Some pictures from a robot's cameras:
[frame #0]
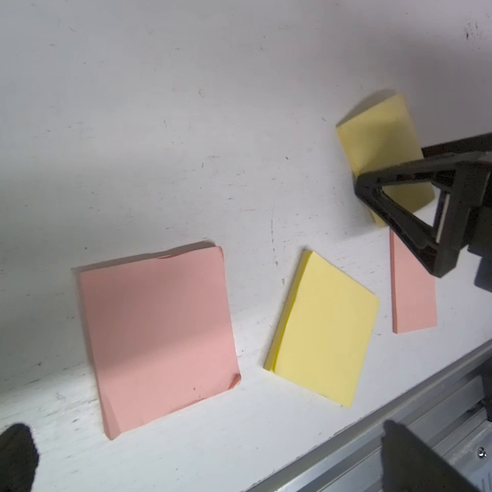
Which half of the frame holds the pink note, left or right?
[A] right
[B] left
B
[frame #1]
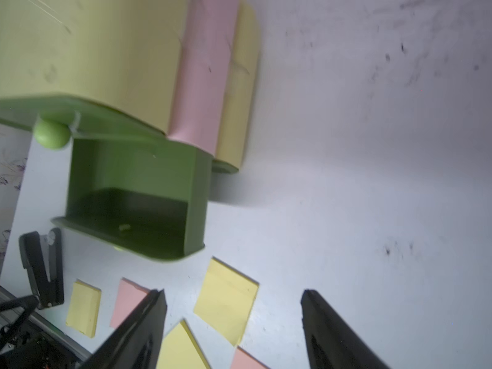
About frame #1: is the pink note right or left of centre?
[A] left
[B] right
A
